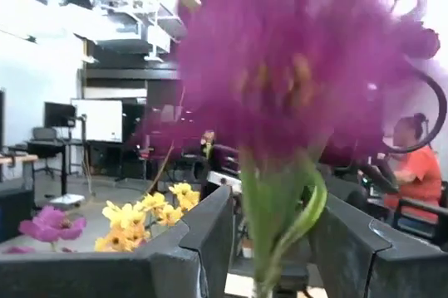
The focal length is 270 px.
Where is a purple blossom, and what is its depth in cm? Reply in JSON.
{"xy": [50, 227], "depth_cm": 20.5}
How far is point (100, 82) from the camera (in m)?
4.80
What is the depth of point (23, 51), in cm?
390.2
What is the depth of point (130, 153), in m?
4.96
